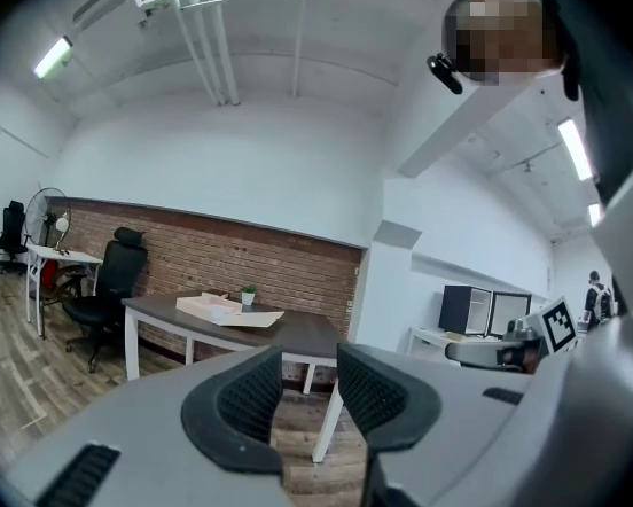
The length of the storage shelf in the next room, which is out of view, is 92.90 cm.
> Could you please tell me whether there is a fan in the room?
Yes, there is a fan on the left side of the room.
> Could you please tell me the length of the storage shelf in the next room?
92.90 cm
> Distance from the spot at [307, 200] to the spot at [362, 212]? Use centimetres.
52 centimetres
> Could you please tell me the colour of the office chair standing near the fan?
Black
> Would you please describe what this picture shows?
A wide-angle view of an office or workshop room with white upper walls, a brick lower wall, desks, office chairs and a wooden-looking floor, with dark gripper fingers in the foreground.
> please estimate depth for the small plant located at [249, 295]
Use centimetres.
129 centimetres
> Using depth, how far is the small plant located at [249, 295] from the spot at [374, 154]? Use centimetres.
187 centimetres
